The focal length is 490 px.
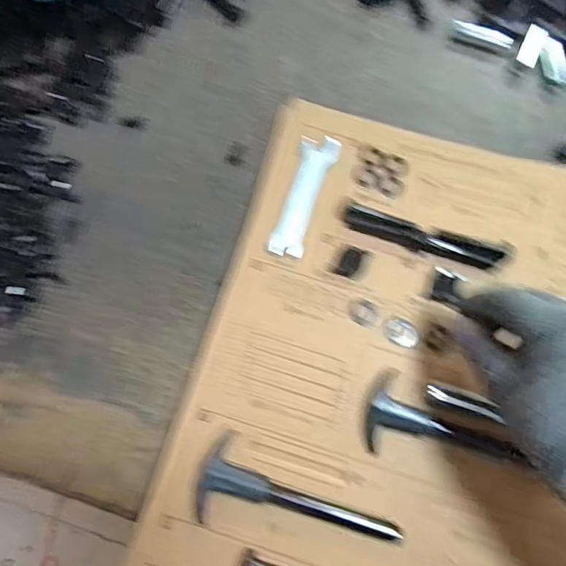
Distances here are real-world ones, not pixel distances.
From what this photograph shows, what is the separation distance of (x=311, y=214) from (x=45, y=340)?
0.744ft

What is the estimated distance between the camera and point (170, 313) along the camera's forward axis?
1.262 ft

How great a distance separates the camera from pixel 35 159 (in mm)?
416

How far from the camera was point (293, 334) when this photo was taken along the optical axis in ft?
1.197

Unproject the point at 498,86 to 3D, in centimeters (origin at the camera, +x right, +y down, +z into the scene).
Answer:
(20.8, -19.0, 45.3)

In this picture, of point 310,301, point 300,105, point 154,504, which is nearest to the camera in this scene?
point 154,504

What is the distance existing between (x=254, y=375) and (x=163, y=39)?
33.3cm

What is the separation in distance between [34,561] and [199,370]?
897 mm

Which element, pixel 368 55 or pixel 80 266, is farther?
pixel 368 55

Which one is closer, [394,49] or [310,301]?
[310,301]

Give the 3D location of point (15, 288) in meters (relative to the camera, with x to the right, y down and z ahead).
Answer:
(-0.206, 0.003, 0.380)

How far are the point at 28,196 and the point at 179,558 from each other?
0.298 meters

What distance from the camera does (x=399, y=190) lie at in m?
0.399

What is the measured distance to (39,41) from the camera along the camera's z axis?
0.453 m

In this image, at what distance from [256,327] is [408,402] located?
0.120m

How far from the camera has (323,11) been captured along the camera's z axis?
0.478m

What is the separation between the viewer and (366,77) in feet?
1.506

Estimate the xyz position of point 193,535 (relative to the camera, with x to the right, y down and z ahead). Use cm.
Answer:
(-5.6, 15.8, 32.0)

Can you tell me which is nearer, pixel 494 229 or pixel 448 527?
pixel 448 527

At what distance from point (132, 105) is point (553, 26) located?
1.377ft

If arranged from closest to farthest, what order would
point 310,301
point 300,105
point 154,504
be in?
1. point 154,504
2. point 310,301
3. point 300,105

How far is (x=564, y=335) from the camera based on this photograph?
0.254 m

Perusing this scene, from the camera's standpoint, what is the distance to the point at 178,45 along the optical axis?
1.506 ft
